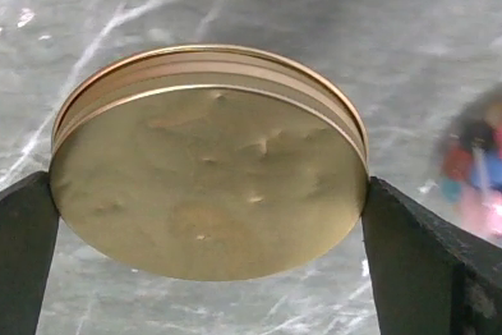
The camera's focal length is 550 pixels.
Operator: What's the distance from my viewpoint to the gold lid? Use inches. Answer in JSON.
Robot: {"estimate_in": 5.3}
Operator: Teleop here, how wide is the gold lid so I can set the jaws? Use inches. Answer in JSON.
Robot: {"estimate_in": 3.0}
